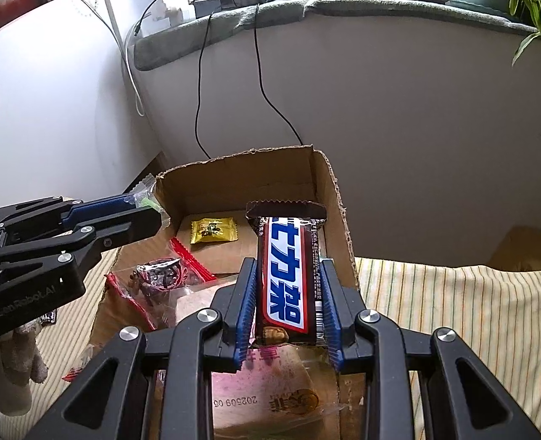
how much farther pixel (255, 183) is than pixel (67, 244):
16 cm
distance from camera to the bar located at (288, 272):
11 cm
distance from camera to pixel (177, 121):
55 cm
d(the bar located at (288, 272), pixel (274, 390)):
7 cm
farther of pixel (351, 60) and pixel (274, 390):
Pixel (351, 60)
